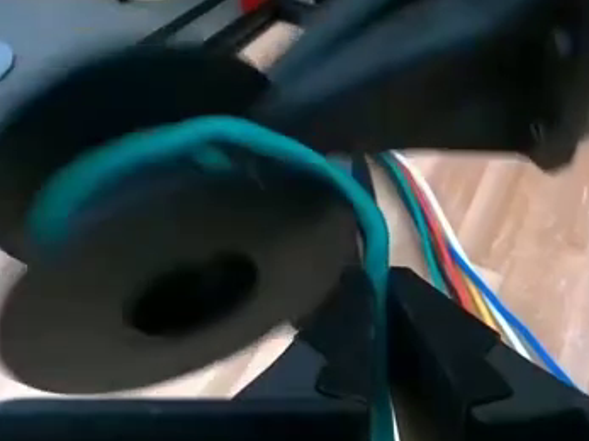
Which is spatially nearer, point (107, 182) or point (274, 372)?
point (274, 372)

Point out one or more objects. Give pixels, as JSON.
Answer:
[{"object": "green cord", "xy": [374, 258]}, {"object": "black spool", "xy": [168, 258]}]

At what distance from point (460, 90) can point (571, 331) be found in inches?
11.12

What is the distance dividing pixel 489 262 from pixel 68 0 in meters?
2.525

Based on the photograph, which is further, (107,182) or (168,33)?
(168,33)

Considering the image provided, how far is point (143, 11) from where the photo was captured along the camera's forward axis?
2372 millimetres

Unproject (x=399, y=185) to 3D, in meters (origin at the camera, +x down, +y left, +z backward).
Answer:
(-0.027, -0.081, -0.419)

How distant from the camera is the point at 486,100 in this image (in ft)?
0.411

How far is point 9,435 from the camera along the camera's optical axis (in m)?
0.036

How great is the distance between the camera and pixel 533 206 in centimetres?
42.3

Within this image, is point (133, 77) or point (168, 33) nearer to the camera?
point (133, 77)

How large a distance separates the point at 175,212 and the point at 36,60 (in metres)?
2.259

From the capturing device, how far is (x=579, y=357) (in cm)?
33.2

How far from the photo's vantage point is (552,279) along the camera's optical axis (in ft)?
1.225

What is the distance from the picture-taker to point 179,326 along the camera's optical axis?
0.119 meters

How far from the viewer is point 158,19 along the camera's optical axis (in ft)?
7.631

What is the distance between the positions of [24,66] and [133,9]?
1.884ft

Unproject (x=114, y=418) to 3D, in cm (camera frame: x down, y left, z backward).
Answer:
(1.3, 1.1, -3.6)
